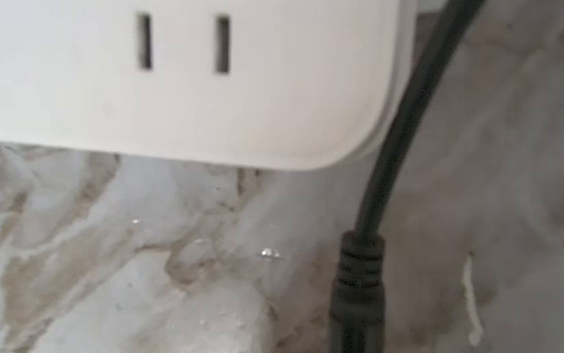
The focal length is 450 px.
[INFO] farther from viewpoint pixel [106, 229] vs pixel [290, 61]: pixel [106, 229]
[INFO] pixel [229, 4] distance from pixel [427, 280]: 2.5 in
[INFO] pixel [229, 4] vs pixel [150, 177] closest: pixel [229, 4]
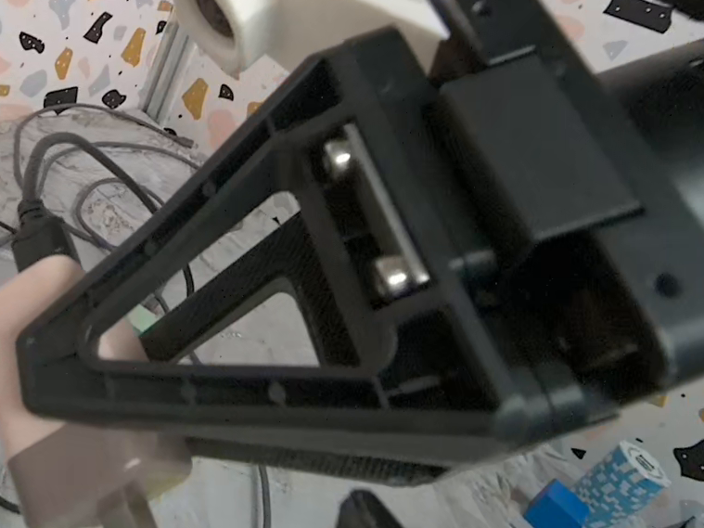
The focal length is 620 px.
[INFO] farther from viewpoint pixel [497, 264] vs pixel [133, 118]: pixel [133, 118]
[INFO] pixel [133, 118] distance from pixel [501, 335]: 29.5 in
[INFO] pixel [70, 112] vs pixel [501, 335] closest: pixel [501, 335]
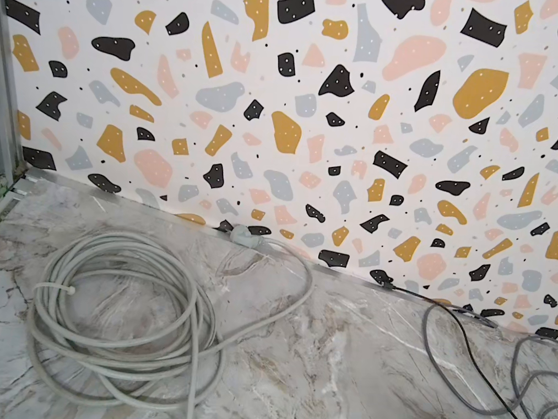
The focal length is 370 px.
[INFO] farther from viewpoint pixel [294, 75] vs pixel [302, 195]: pixel [302, 195]
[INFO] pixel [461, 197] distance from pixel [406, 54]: 9.3 in
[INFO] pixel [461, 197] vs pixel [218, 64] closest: pixel [218, 64]
